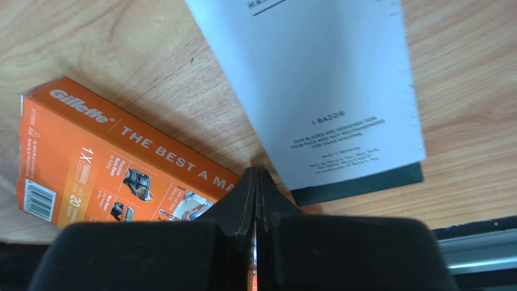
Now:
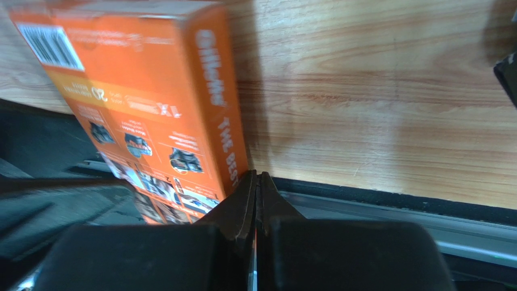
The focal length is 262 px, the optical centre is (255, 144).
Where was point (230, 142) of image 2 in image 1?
moved
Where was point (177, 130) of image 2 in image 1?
hidden
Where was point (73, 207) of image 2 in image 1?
out of view
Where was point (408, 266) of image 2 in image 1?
on the gripper
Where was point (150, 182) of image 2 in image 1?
out of view
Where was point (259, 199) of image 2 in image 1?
on the gripper
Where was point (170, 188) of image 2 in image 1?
out of view
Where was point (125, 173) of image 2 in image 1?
out of view
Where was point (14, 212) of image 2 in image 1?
out of view
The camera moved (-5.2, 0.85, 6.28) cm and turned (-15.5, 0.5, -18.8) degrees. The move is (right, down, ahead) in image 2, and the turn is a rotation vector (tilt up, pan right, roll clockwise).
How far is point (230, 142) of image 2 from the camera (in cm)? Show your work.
Same point in image 1: it moved, so can't triangulate
Depth ≈ 11.8 cm
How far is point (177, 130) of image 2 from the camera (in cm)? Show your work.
Same point in image 1: hidden, so can't triangulate
Depth ≈ 11.0 cm
